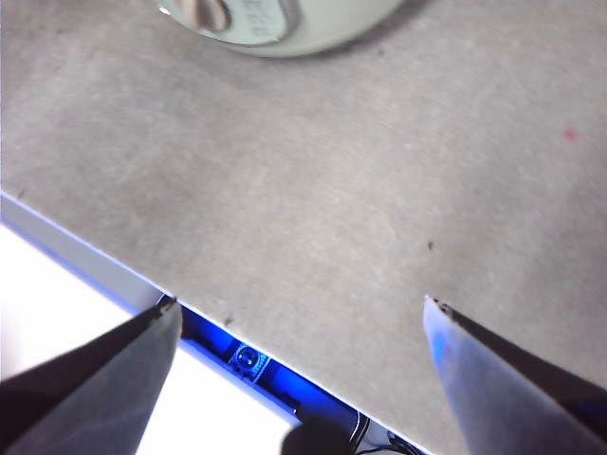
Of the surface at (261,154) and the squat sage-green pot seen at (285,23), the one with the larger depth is the surface at (261,154).
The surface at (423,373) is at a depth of thirty centimetres.
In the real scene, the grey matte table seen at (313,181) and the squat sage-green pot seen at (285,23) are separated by eleven centimetres, point to point.
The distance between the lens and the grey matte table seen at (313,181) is thirty-four centimetres.
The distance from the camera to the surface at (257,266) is thirty-three centimetres.
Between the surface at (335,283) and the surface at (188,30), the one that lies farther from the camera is the surface at (188,30).
